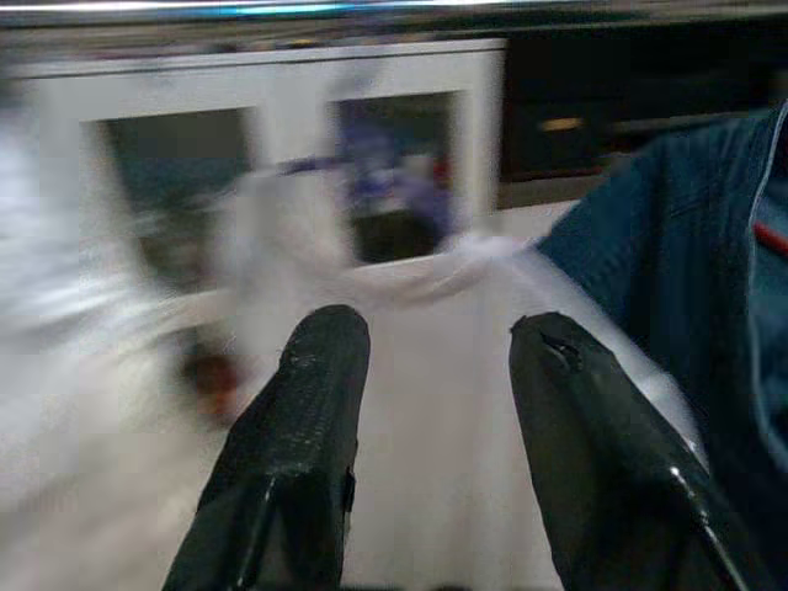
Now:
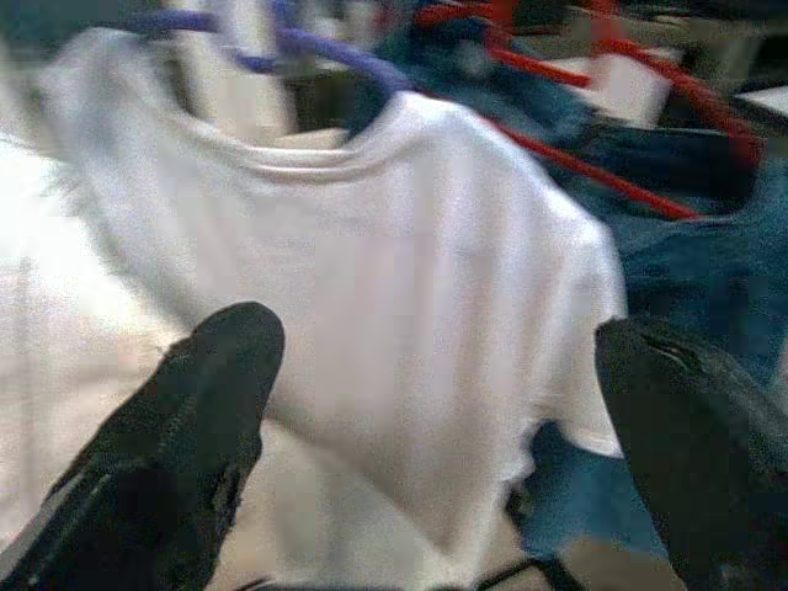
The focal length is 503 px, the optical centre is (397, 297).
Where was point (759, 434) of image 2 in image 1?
on the gripper
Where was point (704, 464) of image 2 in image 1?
on the gripper
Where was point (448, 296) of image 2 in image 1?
hidden
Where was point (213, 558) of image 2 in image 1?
on the gripper
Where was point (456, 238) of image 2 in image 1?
hidden
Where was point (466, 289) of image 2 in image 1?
hidden
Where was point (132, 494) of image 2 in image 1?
on the gripper
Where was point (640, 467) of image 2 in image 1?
on the gripper
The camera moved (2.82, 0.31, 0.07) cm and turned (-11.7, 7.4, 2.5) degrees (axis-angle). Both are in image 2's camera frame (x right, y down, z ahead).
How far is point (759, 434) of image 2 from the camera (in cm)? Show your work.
In image 1: it moves with the camera, so can't triangulate
Estimated depth: about 6.3 cm
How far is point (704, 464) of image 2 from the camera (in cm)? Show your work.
In image 1: it moves with the camera, so can't triangulate
Estimated depth: about 7.1 cm
